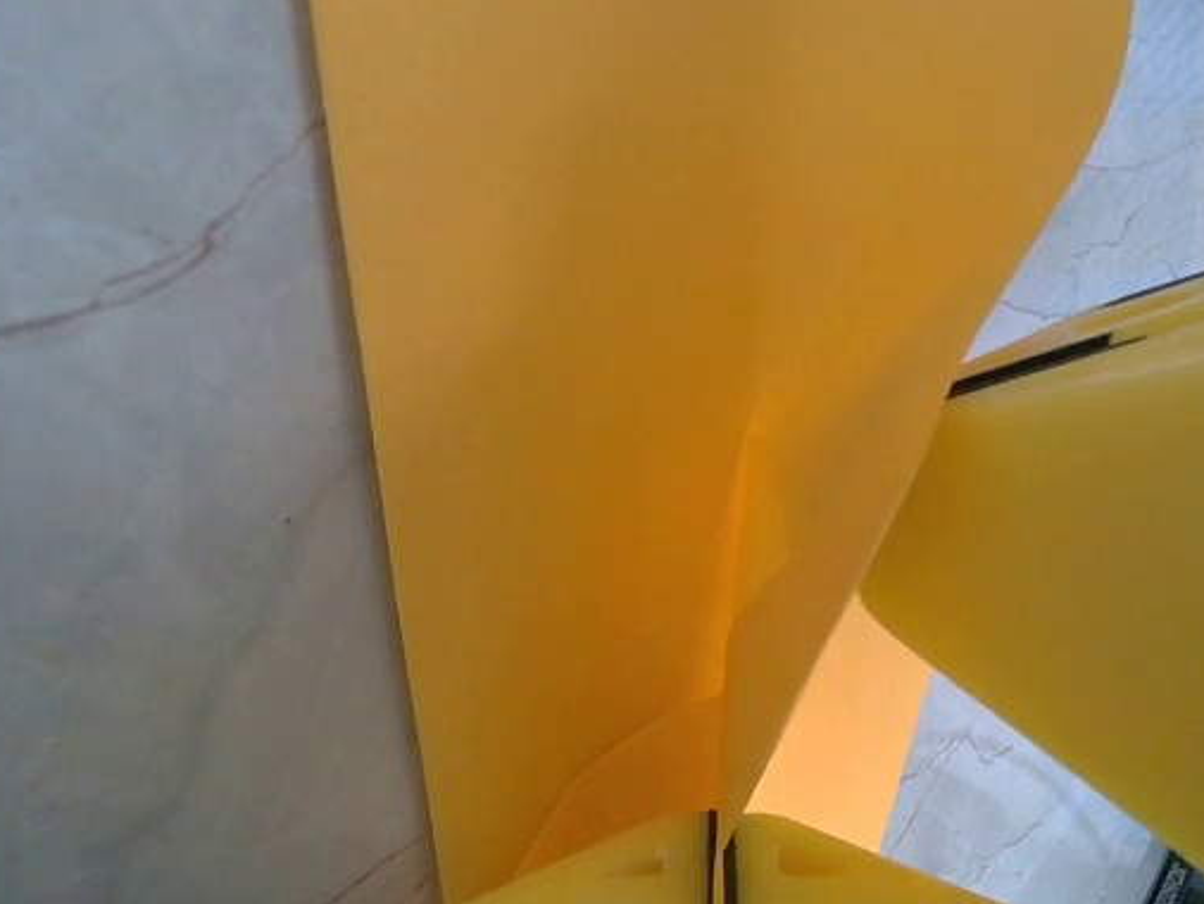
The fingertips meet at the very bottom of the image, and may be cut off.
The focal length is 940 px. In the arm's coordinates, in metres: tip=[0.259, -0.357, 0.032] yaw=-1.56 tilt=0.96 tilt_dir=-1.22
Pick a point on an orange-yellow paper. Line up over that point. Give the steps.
Orange-yellow paper: at (693, 198)
Where the gripper would land: (634, 828)
Offset right in the image ≈ 0.009 m
Offset up in the image ≈ 0.066 m
Image right, in the arm's axes = (cos(yaw), sin(yaw)) = (cos(-1.56), sin(-1.56)) = (0.011, -1.000)
Image up, in the arm's axes = (-sin(yaw), cos(yaw)) = (1.000, 0.011)
Move = offset right · image right + offset up · image up = 0.009 · (0.011, -1.000) + 0.066 · (1.000, 0.011) = (0.066, -0.008) m
Target = tip + move = (0.259, -0.357) + (0.066, -0.008) = (0.325, -0.365) m
Length of the move = √(0.066² + (-0.008)²) = 0.066 m
Lined up before moving (within 0.02 m)? 0.066 ≥ 0.02, so no
